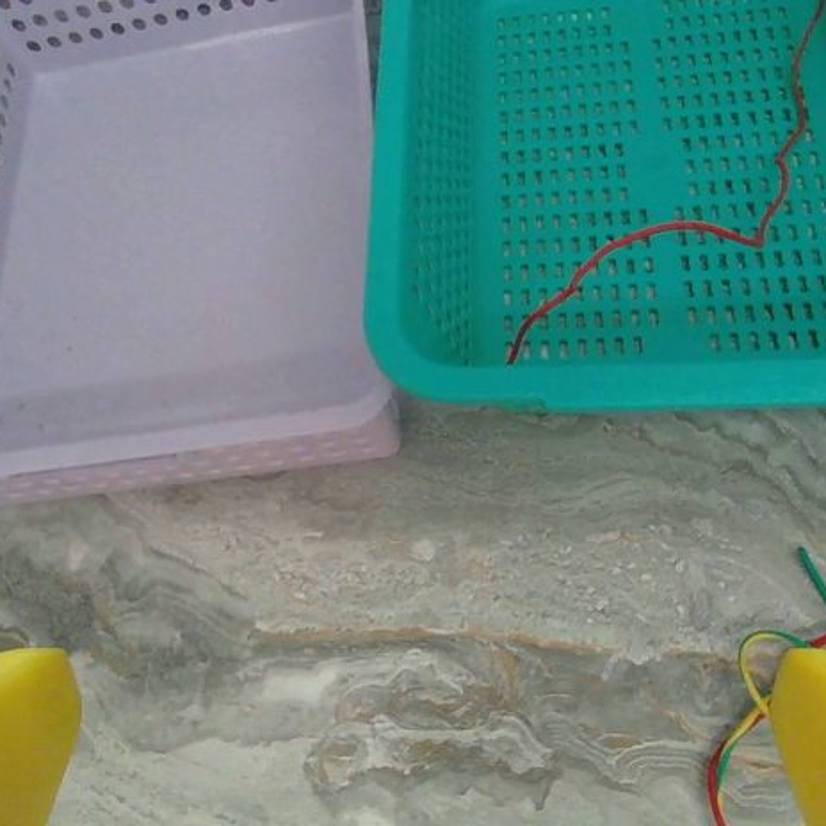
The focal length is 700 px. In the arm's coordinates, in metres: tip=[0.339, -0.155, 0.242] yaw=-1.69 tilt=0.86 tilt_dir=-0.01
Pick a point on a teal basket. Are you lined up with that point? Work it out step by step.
Teal basket: at (549, 129)
Going straight down, the gripper lands at: (490, 718)
Error right in the picture ≈ 0.046 m
Error up in the picture ≈ 0.311 m
Picture right, in the arm's axes = (cos(yaw), sin(yaw)) = (cos(-1.69), sin(-1.69)) = (-0.119, -0.993)
Picture up, in the arm's axes = (-sin(yaw), cos(yaw)) = (0.993, -0.119)
Move = error right × picture right + error up × picture up = 0.046 × (-0.119, -0.993) + 0.311 × (0.993, -0.119) = (0.303, -0.083) m
New position = tip + move = (0.339, -0.155) + (0.303, -0.083) = (0.642, -0.238) m
Length of the move = √(0.303² + (-0.083)²) = 0.314 m
Lined up (within 0.02 m)? 0.314 ≥ 0.02, so no
